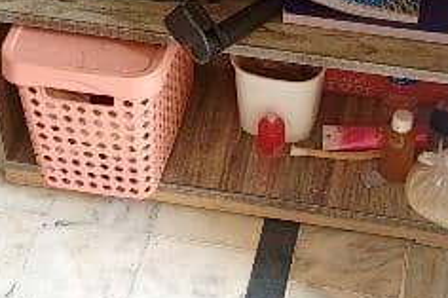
the black plastic object at (217,31) depth from viewpoint:
6 feet
the pink plastic basket observed depth:
6 feet
distance from camera to the spot at pixel (344,105):
7 feet
the spot at pixel (243,198) distance to camera:
6 feet
sensor-to-spot at pixel (50,209) distance:
6 feet
the spot at pixel (18,190) depth:
6 feet
